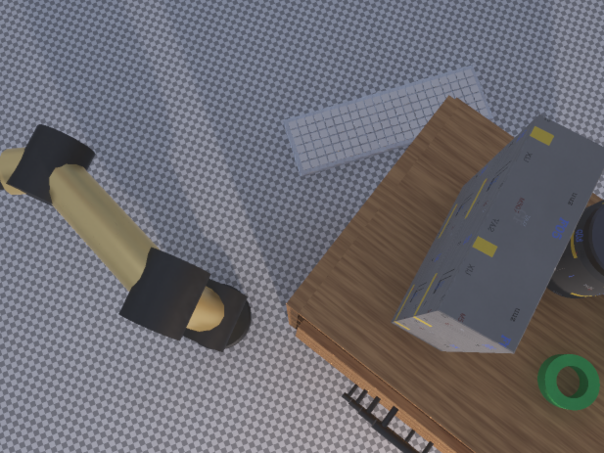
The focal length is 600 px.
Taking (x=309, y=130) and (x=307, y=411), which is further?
(x=309, y=130)

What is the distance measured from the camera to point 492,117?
4.272ft

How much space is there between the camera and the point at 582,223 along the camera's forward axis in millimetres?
553

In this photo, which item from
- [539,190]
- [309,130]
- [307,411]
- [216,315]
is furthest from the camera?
[309,130]

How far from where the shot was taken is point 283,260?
124.8 cm

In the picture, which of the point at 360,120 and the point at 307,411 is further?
the point at 360,120

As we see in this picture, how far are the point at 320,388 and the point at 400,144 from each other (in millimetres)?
535

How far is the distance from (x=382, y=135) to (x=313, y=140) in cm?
14.6

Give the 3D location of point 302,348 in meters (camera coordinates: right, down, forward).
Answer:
(0.000, 0.247, 1.214)

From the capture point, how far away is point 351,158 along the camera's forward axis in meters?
1.28

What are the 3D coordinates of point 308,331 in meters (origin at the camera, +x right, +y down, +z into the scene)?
(0.008, 0.114, 0.657)

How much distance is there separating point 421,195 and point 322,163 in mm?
617

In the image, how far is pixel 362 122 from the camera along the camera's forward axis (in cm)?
129.3

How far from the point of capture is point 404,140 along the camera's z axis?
1289 millimetres

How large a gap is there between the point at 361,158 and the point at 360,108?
110 mm

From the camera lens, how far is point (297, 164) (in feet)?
4.19

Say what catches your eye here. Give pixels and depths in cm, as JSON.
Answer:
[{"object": "box", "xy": [502, 242], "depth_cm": 44.4}, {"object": "keyboard", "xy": [377, 120], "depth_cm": 129.3}]

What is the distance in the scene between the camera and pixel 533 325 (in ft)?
2.11
